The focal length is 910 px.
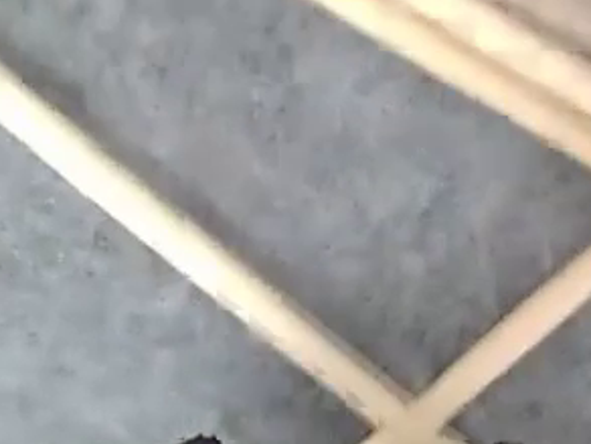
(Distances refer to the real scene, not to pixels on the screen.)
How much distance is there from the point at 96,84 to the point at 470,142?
54 mm

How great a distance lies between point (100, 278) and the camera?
134mm

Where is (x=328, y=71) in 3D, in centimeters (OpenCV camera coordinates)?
(0.5, -2.1, 13.2)

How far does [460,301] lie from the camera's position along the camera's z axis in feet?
0.447

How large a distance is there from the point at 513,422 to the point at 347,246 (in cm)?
3.8

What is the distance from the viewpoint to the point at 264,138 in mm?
132

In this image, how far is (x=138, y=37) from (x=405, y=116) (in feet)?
0.128

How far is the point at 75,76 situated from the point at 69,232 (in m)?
0.022

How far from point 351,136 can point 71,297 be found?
47 millimetres

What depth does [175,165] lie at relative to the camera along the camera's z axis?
13.2cm

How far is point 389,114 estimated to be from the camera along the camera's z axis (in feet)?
0.436

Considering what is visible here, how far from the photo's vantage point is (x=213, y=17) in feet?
0.428

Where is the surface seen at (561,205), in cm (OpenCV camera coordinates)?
(3.9, -0.2, 13.5)

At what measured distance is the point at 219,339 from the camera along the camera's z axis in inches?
5.34

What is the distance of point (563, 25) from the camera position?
4.91 inches

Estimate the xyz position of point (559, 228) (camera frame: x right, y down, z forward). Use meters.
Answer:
(0.039, 0.001, 0.136)

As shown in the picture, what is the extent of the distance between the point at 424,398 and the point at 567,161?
4.1 cm

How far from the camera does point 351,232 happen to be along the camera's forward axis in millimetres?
134
